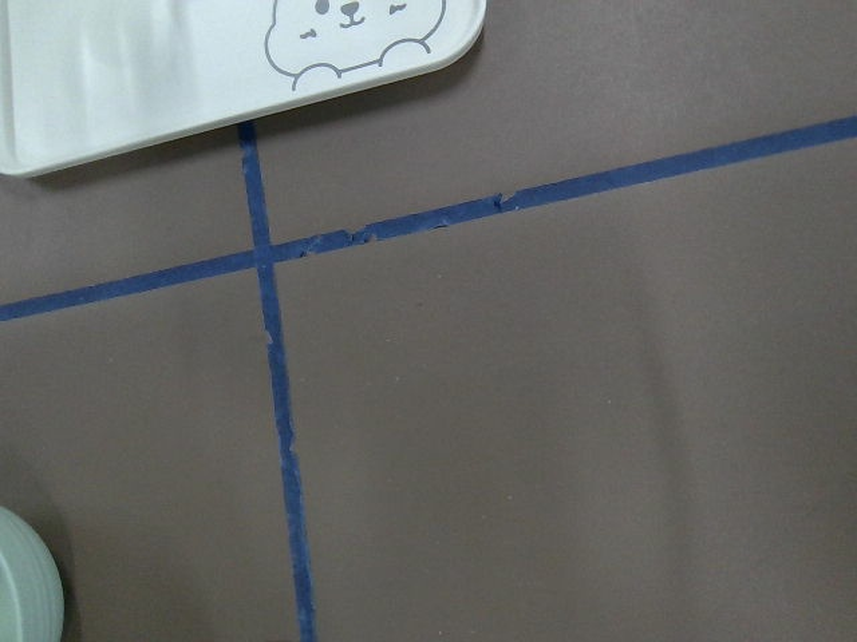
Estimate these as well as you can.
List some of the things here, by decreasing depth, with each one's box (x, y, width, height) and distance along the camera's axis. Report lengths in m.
- white tray: [0, 0, 486, 175], 0.372 m
- light green bowl: [0, 507, 63, 135], 0.295 m

